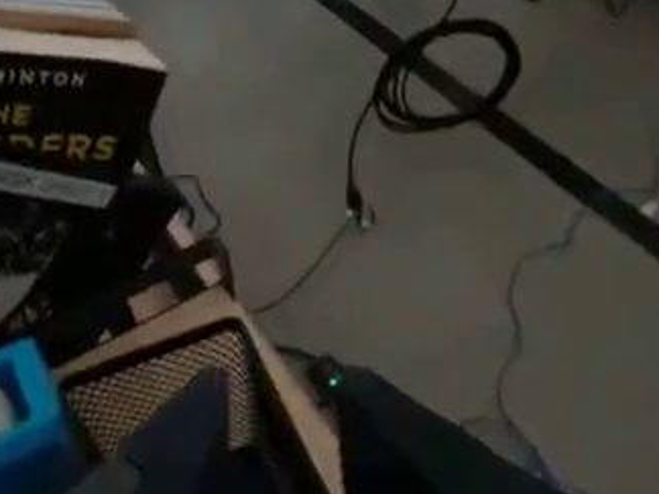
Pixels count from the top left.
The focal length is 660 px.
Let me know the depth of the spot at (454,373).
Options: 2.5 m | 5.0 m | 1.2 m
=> 1.2 m
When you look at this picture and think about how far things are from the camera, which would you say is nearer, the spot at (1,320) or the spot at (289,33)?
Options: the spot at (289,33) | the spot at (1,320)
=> the spot at (1,320)
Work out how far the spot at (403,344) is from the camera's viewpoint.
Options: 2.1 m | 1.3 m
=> 1.3 m
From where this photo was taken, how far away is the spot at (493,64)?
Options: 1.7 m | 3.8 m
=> 1.7 m
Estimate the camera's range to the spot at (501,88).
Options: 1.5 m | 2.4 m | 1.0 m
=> 1.5 m
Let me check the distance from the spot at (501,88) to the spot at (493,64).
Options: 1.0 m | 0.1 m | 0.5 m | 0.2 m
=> 0.2 m
